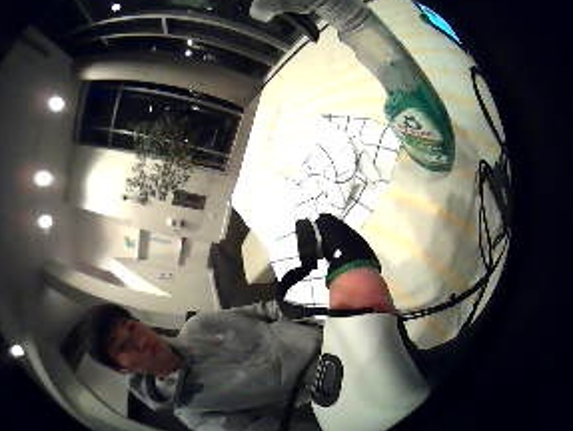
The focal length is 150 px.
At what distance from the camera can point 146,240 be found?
7.826 feet

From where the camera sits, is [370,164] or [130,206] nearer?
[370,164]

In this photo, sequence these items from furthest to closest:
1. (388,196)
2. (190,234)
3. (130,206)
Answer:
(190,234), (130,206), (388,196)

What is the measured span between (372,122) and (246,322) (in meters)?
0.696

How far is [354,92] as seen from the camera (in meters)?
0.312

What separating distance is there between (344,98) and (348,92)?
0.068ft

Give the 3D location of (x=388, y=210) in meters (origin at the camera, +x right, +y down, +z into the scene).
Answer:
(0.179, -0.005, 0.253)

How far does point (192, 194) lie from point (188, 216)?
48.0cm

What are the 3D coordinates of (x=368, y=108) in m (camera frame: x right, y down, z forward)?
(0.196, -0.225, 0.282)

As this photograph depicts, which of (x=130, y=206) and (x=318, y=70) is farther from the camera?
(x=130, y=206)

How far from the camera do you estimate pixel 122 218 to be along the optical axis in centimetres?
190.0

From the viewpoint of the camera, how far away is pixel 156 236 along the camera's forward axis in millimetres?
2512

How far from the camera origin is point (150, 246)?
8.089 feet

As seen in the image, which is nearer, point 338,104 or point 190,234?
point 338,104

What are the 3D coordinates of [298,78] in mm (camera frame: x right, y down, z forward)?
(93, -614, 552)

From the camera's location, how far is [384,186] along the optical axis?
0.260 metres

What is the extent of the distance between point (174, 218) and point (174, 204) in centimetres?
29.9

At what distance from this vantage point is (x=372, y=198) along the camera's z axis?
280 mm

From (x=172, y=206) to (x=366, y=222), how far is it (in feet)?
10.574

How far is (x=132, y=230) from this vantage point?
6.947 ft

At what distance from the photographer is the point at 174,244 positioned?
279.3 cm

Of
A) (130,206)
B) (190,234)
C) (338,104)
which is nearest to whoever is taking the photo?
(338,104)

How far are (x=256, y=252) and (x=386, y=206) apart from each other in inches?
45.48
